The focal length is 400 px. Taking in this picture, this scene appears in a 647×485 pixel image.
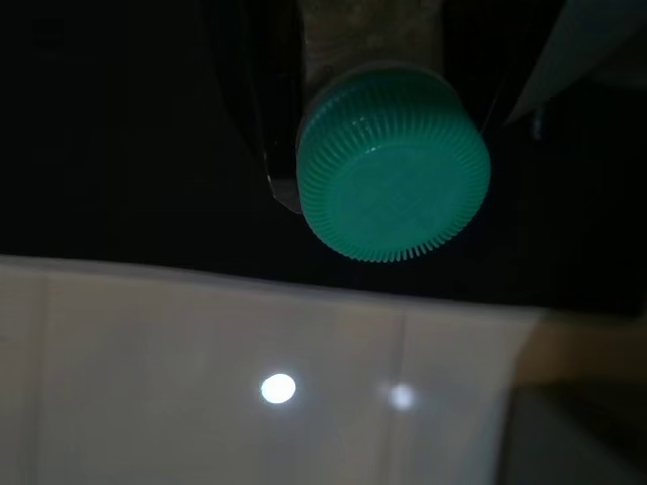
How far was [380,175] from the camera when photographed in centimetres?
6.6

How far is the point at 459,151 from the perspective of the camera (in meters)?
0.066

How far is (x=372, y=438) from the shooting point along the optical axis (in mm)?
483

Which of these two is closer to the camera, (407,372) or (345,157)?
(345,157)

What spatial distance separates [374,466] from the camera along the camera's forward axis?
486 mm

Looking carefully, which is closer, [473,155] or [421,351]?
[473,155]

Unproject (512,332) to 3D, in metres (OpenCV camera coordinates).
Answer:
(0.224, 0.097, 0.482)

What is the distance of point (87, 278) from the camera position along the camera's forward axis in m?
0.444

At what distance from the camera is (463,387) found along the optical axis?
48.8 centimetres

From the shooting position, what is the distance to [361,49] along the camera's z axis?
0.219ft

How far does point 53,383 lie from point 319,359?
30.6 centimetres

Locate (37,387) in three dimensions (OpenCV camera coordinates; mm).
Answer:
(-329, 155, 455)

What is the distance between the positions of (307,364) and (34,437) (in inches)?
13.00

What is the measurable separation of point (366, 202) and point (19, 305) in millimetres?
516

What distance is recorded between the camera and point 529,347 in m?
0.487

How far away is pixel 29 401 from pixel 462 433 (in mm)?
513

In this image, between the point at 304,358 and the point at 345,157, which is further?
the point at 304,358

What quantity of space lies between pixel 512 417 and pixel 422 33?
1.752 feet

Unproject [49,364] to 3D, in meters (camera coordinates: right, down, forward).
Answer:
(-0.313, 0.127, 0.451)

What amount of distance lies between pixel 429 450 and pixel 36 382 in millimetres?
468

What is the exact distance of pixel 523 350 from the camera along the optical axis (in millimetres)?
487
